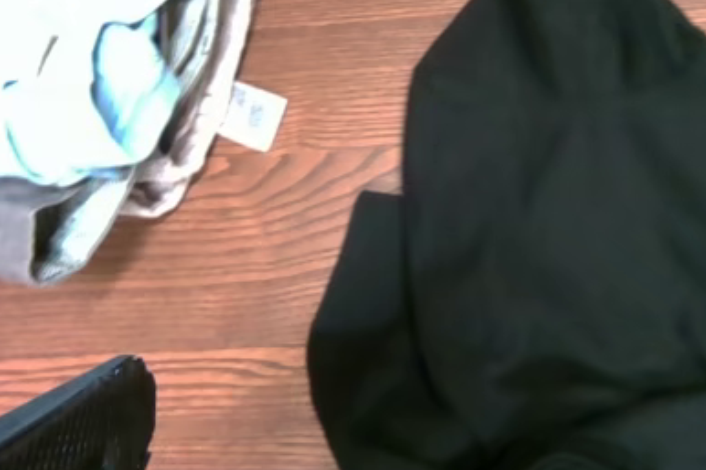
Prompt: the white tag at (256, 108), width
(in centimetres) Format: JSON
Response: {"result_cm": 3.5}

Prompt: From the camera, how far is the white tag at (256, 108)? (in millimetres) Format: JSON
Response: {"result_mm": 391}

